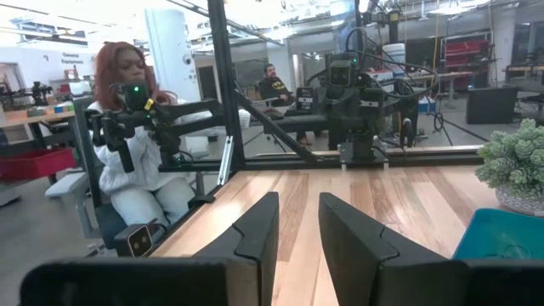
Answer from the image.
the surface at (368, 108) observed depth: 23.6 inches
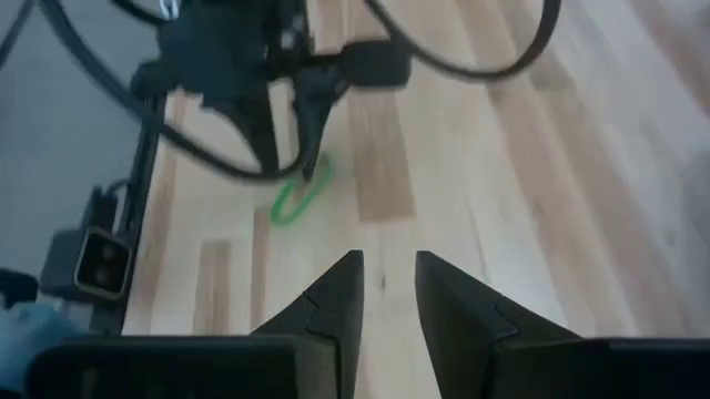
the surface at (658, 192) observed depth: 11.2 inches
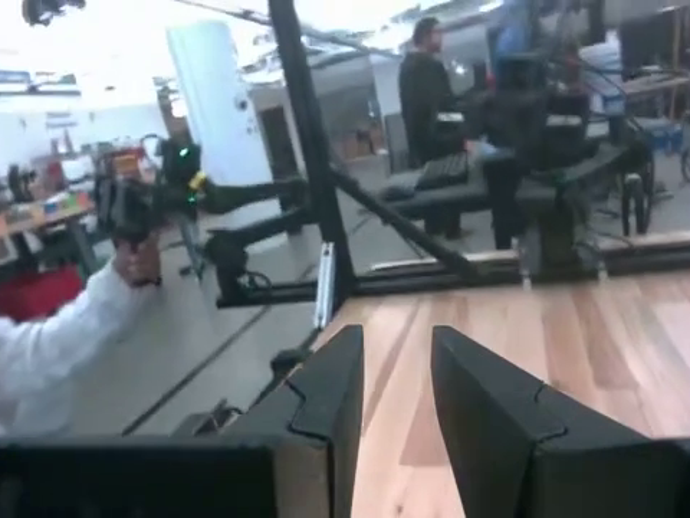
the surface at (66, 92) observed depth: 152.6 inches
